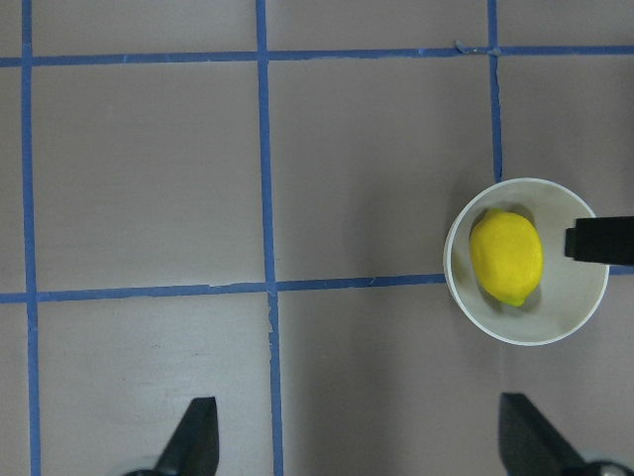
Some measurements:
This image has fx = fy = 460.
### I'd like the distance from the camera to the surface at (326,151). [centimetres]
The camera is 47.9cm from the surface at (326,151).

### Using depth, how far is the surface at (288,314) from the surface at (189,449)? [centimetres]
About 35.7cm apart.

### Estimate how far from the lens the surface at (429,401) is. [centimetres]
47.6cm, roughly.

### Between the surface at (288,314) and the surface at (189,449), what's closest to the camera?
Closer: the surface at (189,449)

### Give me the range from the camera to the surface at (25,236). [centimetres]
The depth is 46.3cm.

